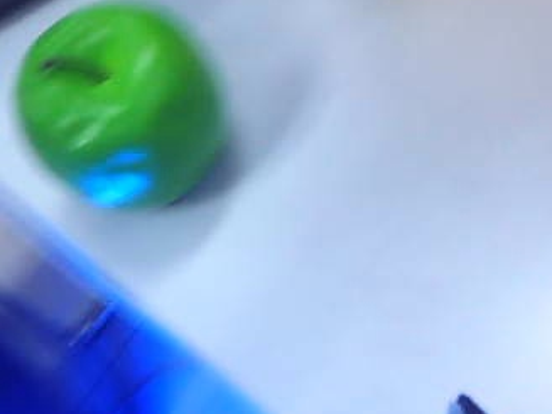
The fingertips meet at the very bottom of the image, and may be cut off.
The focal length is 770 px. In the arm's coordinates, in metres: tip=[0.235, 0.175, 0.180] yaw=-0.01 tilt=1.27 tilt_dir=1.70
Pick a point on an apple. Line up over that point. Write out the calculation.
Apple: pixel (120, 105)
Where the gripper would land: below the picture
Gap right in the picture ≈ -0.072 m
Gap up in the picture ≈ 0.140 m
Picture right, in the arm's axes = (cos(yaw), sin(yaw)) = (cos(-0.01), sin(-0.01)) = (1.000, -0.010)
Picture up, in the arm's axes = (-sin(yaw), cos(yaw)) = (0.010, 1.000)
Move = gap right × picture right + gap up × picture up = -0.072 × (1.000, -0.010) + 0.140 × (0.010, 1.000) = (-0.071, 0.141) m
New position = tip + move = (0.235, 0.175) + (-0.071, 0.141) = (0.164, 0.316) m
Length of the move = √((-0.071)² + 0.141²) = 0.158 m
Lined up already (within 0.02 m)? 0.158 ≥ 0.02, so no
